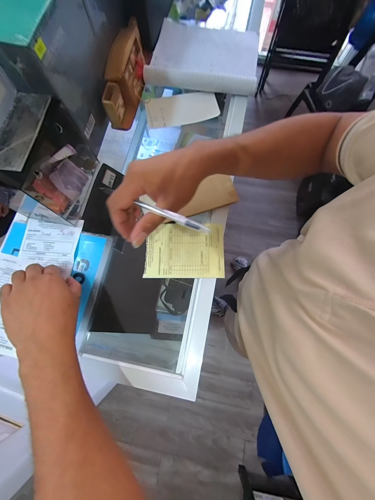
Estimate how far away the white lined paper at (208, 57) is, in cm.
47.2
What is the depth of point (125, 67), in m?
0.403
